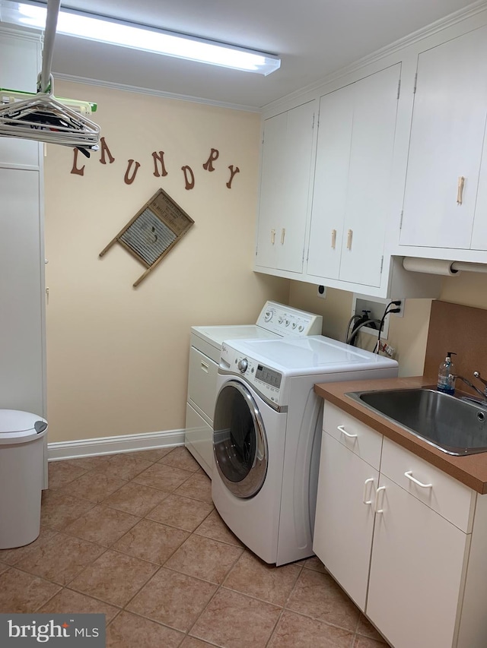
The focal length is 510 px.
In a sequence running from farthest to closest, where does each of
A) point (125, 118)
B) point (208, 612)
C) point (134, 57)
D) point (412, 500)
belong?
point (125, 118), point (134, 57), point (208, 612), point (412, 500)

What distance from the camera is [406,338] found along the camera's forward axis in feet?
8.70

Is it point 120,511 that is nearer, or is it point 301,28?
point 301,28

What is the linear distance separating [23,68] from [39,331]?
1287 mm

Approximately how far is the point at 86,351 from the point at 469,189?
7.95ft

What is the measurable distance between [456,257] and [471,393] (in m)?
0.68

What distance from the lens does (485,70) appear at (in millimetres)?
1812

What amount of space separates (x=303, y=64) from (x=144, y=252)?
149 centimetres

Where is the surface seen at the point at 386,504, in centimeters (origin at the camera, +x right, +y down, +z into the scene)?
(52, 66, 184)

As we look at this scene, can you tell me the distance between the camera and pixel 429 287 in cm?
241

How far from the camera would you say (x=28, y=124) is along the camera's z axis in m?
1.84

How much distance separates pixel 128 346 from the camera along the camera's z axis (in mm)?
3396

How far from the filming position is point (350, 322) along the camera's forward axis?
3016mm

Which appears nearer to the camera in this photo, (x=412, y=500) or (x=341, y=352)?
(x=412, y=500)

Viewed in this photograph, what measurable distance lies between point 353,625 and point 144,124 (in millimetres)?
2928

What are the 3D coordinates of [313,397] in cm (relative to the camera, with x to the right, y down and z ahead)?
(32, 34, 231)

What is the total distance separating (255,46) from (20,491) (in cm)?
236

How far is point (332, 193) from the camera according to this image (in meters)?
2.71

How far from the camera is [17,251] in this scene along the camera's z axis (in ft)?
8.35

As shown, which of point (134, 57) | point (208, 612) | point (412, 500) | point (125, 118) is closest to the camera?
point (412, 500)

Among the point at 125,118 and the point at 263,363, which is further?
the point at 125,118

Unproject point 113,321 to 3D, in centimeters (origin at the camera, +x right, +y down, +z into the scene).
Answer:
(-85, -1, 332)

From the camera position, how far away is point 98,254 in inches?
126
